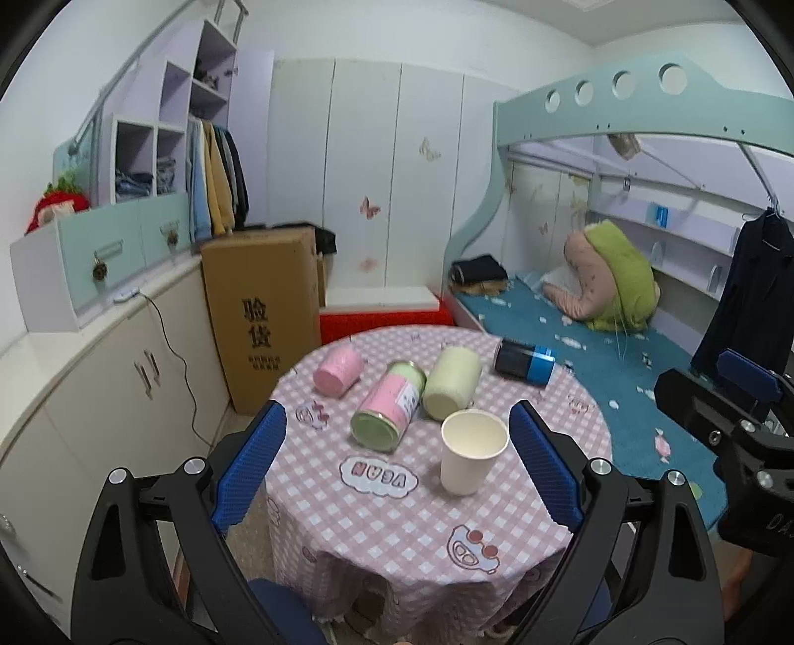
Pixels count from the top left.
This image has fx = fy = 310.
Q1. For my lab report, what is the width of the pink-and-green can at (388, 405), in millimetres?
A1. Approximately 66 mm

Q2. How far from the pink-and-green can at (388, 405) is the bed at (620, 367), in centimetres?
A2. Approximately 121.7 cm

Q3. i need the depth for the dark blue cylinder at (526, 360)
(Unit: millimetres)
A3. Approximately 515 mm

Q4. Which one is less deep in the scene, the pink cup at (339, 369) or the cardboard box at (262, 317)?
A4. The pink cup

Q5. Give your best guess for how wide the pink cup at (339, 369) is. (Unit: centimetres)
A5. Approximately 6.6 cm

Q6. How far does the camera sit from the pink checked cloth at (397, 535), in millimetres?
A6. Approximately 268 mm

